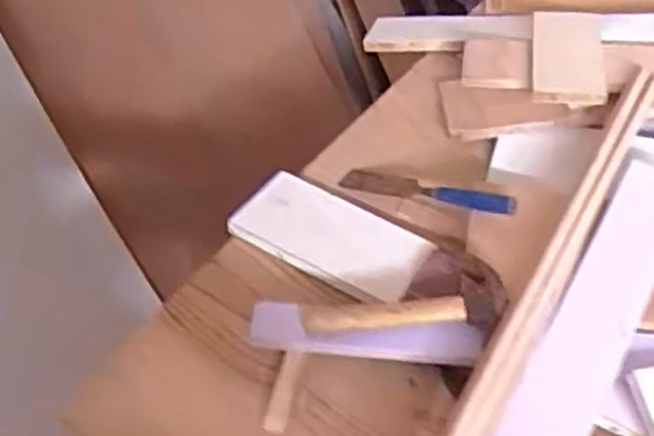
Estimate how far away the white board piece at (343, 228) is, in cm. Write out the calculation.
Edges: (247, 199), (412, 280)
Physical size: about 22.6 cm
Apparent size = sqrt((412 - 247)^2 + (280 - 199)^2) = 184 px
Focal length: about 780 px
Distance = focal length * physical size / apparent size = 780 * 22.6 / 184 = 95.8 cm
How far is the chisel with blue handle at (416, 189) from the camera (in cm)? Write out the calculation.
Edges: (343, 177), (516, 206)
Physical size: about 22.4 cm
Apparent size = sqrt((516 - 343)^2 + (206 - 177)^2) = 175 px
Distance = focal length * physical size / apparent size = 780 * 22.4 / 175 = 99.8 cm
